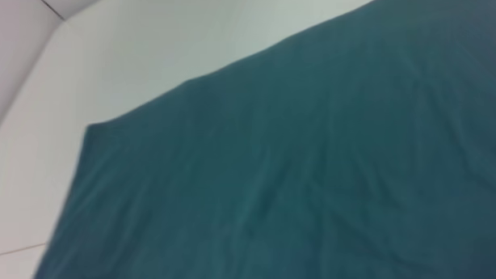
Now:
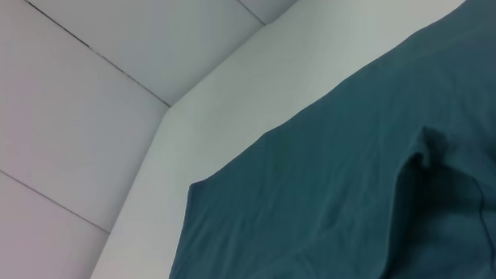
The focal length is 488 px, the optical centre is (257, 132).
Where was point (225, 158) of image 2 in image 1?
[132, 101]
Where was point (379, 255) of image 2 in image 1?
[322, 264]
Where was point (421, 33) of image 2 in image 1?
[385, 1]
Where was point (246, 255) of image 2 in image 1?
[154, 229]
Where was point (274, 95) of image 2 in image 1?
[198, 35]
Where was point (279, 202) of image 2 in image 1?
[200, 171]
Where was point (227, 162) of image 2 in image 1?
[134, 106]
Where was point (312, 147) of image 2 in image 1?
[244, 111]
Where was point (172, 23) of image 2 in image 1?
out of view
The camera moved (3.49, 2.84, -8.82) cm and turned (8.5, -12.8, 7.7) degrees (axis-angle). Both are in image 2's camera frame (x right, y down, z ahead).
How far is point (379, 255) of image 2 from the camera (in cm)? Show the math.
In image 1: (322, 264)
Lens distortion: small
Without the rotation = (322, 264) rotated by (-8.5, 12.8, -7.7) degrees = (470, 338)
Shift in x = 470 − 379 = 91 px
Pixels from centre = 470 − 257 = 213 px
Depth = (focal length × move right − pixels from centre × move ahead) / shift = (488 × 3.49 − 213 × (-8.82)) / 91 = (1703.12 − (-1878.66)) / 91 = 3581.78 / 91 = 39.4 cm
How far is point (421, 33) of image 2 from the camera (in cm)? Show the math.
In image 1: (385, 1)
Lens distortion: small
Without the rotation = (385, 1) rotated by (-8.5, 12.8, -7.7) degrees = (489, 44)
Shift in x = 489 − 421 = 68 px
Pixels from centre = 489 − 257 = 232 px
Depth = (focal length × move right − pixels from centre × move ahead) / shift = (488 × 3.49 − 232 × (-8.82)) / 68 = (1703.12 − (-2046.24)) / 68 = 3749.36 / 68 = 55.1 cm
